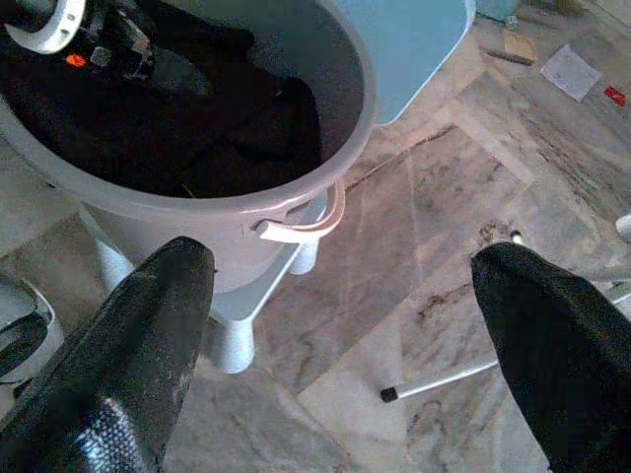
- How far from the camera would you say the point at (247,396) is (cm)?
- From where the picture was taken, the point at (247,396) is about 75.5 centimetres away.
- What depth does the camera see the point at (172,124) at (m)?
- The point at (172,124) appears at a camera distance of 0.357 metres.
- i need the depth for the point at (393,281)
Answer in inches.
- The point at (393,281) lies at roughly 37.1 inches from the camera.
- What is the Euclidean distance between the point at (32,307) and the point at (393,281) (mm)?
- Measured in 3D, the distance from the point at (32,307) to the point at (393,281) is 706 millimetres.
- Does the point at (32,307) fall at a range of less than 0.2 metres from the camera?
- no
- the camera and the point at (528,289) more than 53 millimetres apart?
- yes
